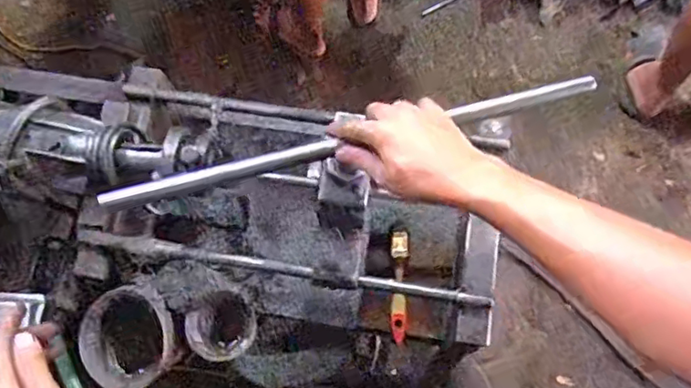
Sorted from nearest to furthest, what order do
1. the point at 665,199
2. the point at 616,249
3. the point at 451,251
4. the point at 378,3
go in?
the point at 616,249, the point at 451,251, the point at 665,199, the point at 378,3

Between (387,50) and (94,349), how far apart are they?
1.164m

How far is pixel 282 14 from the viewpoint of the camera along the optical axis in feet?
5.218

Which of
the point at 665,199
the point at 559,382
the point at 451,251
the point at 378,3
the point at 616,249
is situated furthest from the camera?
the point at 378,3

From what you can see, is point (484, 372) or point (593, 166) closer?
point (484, 372)

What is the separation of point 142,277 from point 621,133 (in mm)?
1323

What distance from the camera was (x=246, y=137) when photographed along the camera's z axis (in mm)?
1269

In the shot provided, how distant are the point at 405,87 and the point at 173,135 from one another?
1.051 metres

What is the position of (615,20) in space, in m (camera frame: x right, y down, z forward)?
(0.762, -0.489, 1.614)

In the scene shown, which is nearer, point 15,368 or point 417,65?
point 15,368

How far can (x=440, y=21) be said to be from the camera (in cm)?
161.3

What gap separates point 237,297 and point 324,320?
12.9 cm

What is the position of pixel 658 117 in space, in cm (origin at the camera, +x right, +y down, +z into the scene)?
(84.7, -20.8, 155.0)

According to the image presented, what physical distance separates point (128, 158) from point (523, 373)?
3.448 ft

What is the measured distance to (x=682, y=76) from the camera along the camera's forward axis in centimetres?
149.1

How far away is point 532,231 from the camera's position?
1.362 feet

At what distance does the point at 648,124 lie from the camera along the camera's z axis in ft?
5.089

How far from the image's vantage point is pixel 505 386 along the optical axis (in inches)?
53.05

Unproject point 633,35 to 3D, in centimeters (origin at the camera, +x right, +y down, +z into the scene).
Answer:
(80.8, -44.4, 160.9)

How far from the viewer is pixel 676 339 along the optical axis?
0.353 m

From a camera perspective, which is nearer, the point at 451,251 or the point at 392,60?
the point at 451,251

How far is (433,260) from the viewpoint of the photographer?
79.6 centimetres

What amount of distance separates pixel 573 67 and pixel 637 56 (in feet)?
0.579
